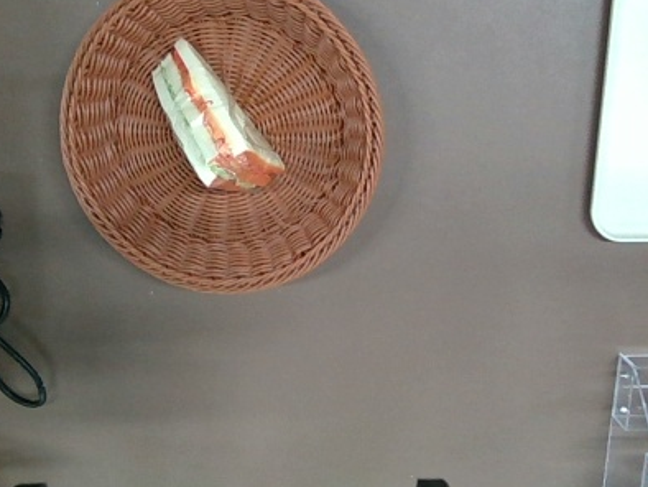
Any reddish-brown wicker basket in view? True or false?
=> true
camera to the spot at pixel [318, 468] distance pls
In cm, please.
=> 73.1 cm
